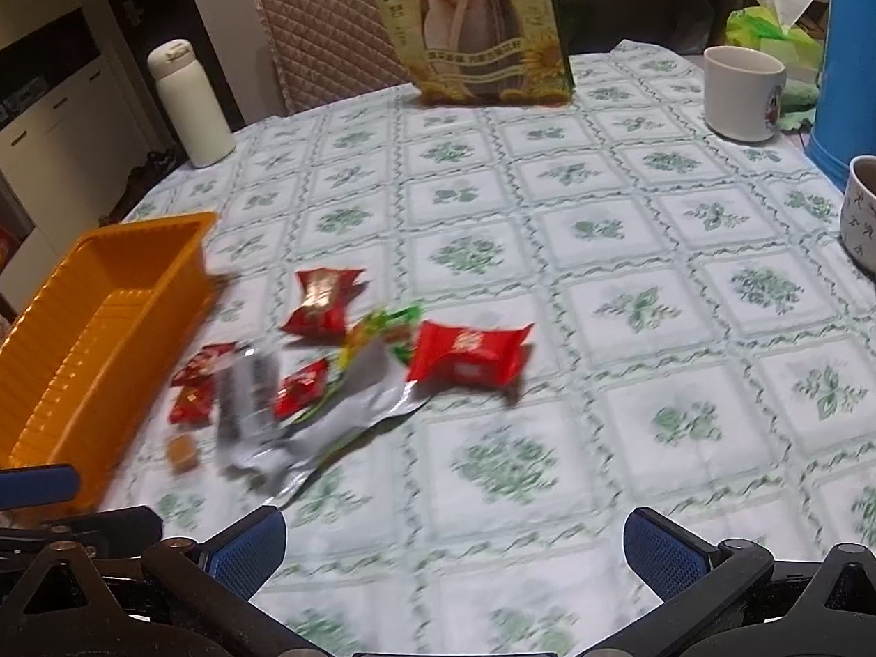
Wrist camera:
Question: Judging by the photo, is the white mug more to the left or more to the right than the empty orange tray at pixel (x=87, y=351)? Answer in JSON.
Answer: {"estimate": "right"}

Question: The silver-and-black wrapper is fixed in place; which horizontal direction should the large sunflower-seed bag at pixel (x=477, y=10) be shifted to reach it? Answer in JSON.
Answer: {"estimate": "left"}

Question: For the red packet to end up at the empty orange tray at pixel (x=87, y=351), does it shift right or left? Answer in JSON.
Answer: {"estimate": "left"}

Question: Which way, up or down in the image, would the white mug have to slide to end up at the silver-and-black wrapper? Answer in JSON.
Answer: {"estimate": "down"}

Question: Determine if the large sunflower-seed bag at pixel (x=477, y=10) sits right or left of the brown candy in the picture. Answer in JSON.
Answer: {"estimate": "right"}

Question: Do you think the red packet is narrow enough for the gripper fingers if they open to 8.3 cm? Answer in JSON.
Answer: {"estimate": true}

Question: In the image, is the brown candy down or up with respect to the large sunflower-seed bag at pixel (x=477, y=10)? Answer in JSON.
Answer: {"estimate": "down"}

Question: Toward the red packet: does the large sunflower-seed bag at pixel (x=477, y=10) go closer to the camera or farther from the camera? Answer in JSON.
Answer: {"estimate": "closer"}

